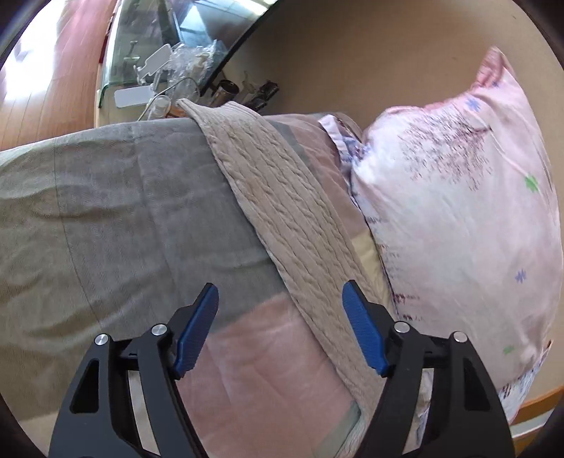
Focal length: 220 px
- Not the pixel distance, the real one: how far is point column 157, row 336 from point column 98, row 223? A rough figure will do. Reply in plain English.
- A straight line from point column 157, row 336 to point column 98, row 223 would be 7 centimeters long.
- What is the distance between the camera and the pillow seen at column 458, row 211? A rough figure will do. Reply in plain English.
- The pillow seen at column 458, row 211 sits 18 centimeters from the camera.
- Which object, point column 157, row 336 or the quilt seen at column 116, row 218, has more distance to the camera? Reply in plain English.
- For point column 157, row 336 versus the quilt seen at column 116, row 218, the deeper object is the quilt seen at column 116, row 218.
- Could you check if point column 327, row 379 is closer to the camera than 32 centimeters? True or false?
- true
- Could you check if point column 395, row 189 is closer to the camera than 51 centimeters? True or false?
- true
